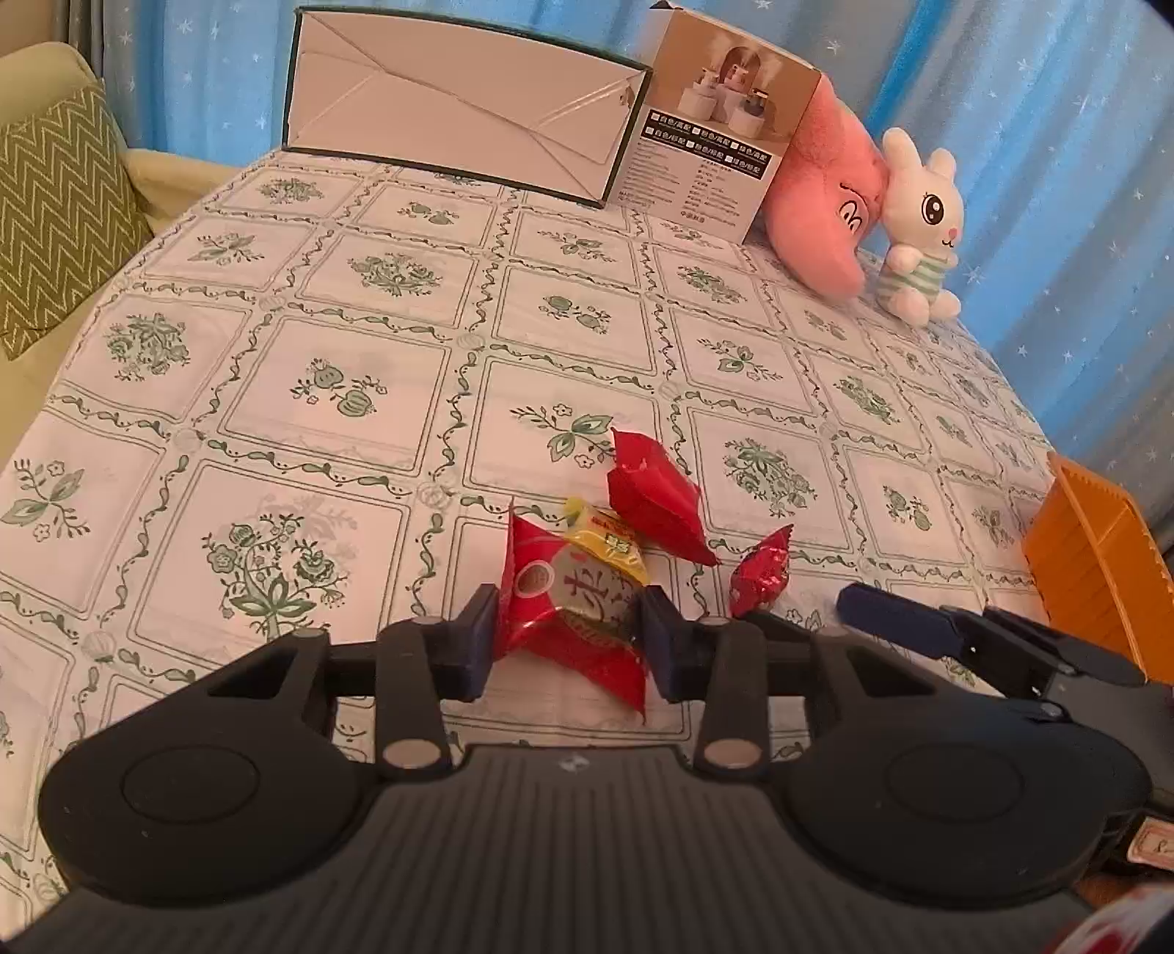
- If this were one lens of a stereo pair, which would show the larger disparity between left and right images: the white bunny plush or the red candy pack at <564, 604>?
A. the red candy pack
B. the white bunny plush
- A
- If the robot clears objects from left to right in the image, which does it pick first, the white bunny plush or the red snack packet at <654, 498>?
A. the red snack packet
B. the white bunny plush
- A
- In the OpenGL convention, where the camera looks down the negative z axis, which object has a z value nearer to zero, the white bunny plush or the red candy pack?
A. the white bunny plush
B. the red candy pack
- B
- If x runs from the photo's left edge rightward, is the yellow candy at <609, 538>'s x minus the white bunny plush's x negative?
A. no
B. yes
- B
